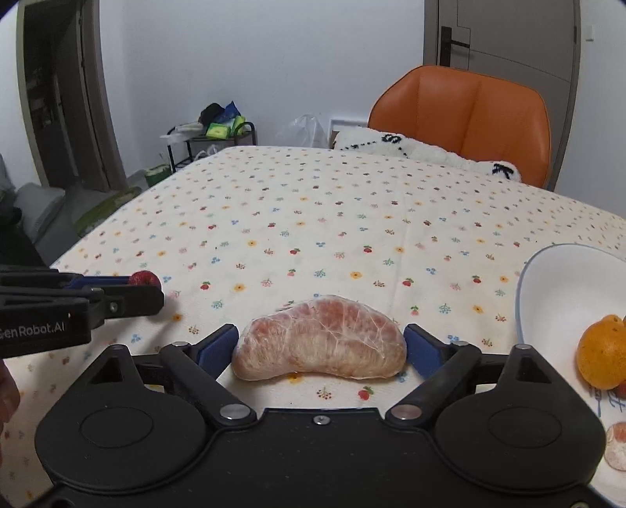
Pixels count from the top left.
What's the distance to the spot at (372, 126) from the camera position in cm? Don't use digits.

Seventy centimetres.

What's the distance to the spot at (195, 367) from the camera position in cm? Don't use digits.

Seven centimetres.

What's the distance to the spot at (489, 95) from the camera position in cm? Don't use digits.

Fifty-four centimetres.

What's the distance to the spot at (199, 163) from the camera position in cm? Don't use digits.

Forty centimetres.

